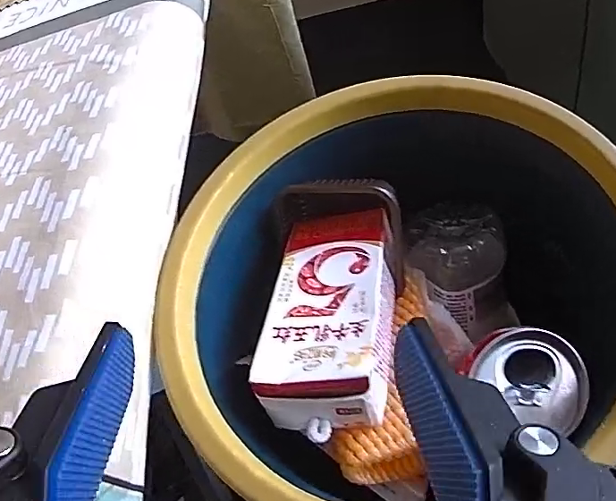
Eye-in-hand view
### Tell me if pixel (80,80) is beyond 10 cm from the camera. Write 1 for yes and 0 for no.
1

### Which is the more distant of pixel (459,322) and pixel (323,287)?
pixel (459,322)

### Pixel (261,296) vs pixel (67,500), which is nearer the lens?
pixel (67,500)

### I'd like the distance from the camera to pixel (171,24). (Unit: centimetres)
29.9 cm

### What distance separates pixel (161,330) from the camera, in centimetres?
23.0 cm

